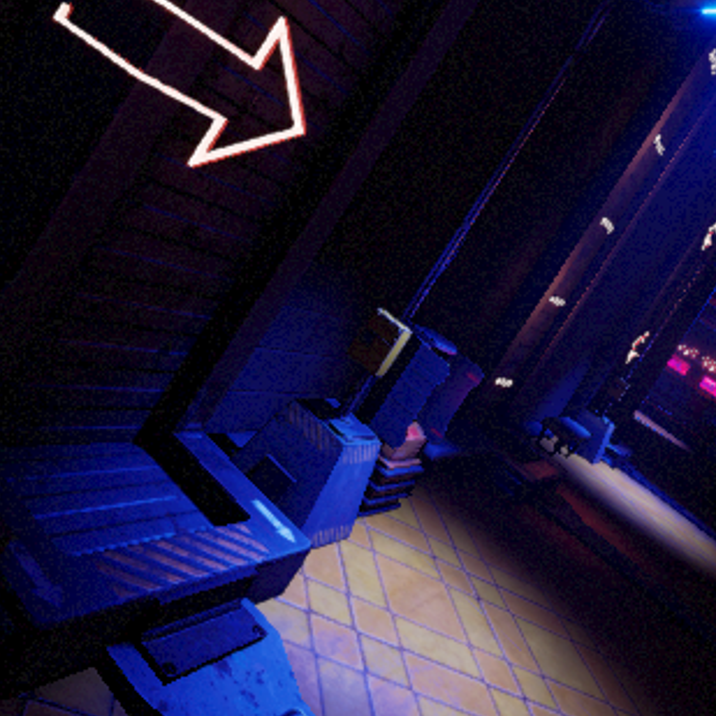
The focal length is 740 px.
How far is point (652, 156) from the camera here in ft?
41.1

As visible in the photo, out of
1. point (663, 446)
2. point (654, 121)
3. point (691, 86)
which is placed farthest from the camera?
point (663, 446)

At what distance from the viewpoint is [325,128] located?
579 cm

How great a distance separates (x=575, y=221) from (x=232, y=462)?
7.05 meters

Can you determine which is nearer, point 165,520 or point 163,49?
point 163,49

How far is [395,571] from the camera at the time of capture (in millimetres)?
7674

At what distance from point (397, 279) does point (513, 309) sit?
3872mm

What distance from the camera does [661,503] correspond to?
1892cm

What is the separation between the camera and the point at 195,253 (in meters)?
5.65

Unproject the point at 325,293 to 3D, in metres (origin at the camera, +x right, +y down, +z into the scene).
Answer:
(-0.31, -0.73, 7.70)

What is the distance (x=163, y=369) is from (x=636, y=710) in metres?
5.89

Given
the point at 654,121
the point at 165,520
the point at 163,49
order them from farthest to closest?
1. the point at 654,121
2. the point at 165,520
3. the point at 163,49

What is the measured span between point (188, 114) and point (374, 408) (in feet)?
13.4

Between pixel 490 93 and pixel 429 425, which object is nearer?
pixel 490 93

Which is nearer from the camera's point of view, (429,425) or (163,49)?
(163,49)

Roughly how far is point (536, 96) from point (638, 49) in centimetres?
265

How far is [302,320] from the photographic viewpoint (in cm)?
771

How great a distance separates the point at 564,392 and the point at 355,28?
49.0 ft

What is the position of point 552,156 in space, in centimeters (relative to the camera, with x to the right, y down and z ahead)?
(272, -284, 980)

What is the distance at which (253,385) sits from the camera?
25.6 ft

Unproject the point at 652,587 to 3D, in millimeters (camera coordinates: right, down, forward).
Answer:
(4606, 3439, 11836)

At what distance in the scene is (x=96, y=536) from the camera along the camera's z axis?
5.27m

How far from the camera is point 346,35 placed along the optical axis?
5.30 metres
